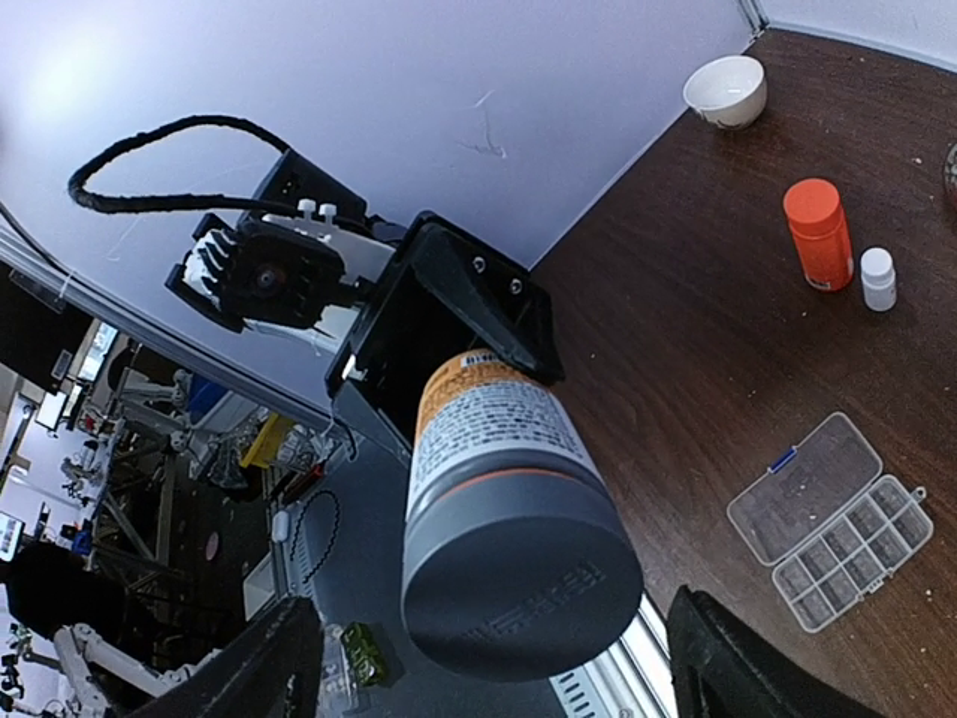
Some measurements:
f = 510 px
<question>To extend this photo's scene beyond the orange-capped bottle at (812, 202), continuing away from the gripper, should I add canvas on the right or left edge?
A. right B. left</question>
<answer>A</answer>
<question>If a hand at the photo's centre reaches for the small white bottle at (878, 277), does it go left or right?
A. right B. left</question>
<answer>A</answer>
